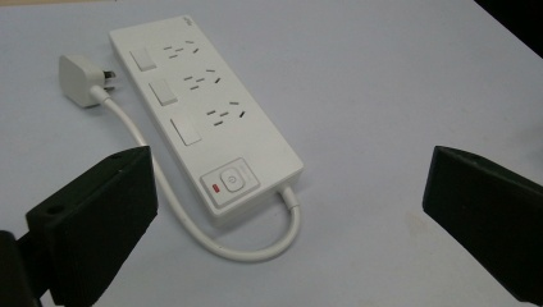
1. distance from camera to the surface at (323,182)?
25.3 centimetres.
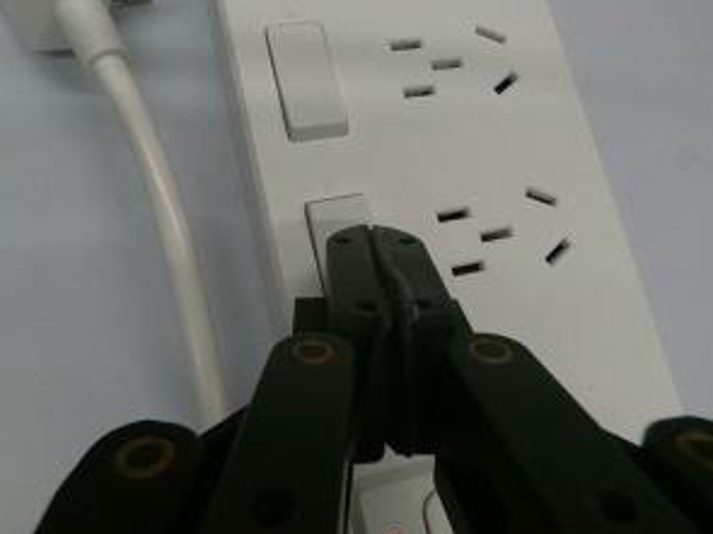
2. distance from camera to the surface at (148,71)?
13.8 centimetres.
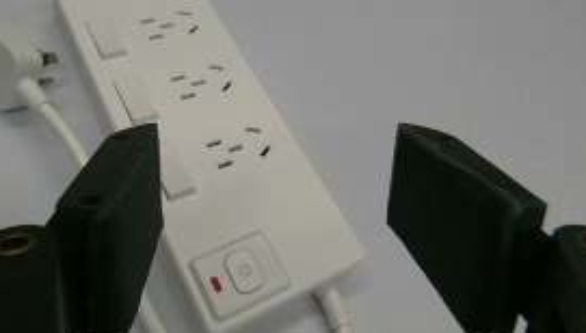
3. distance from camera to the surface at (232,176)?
22.7 centimetres.
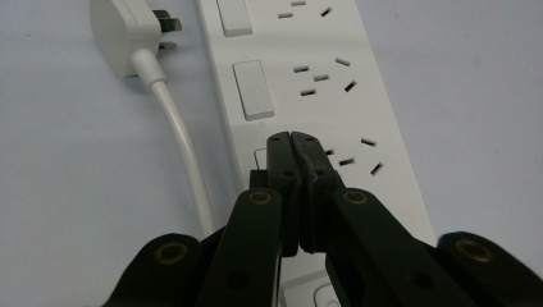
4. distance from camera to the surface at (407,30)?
18.5 centimetres.
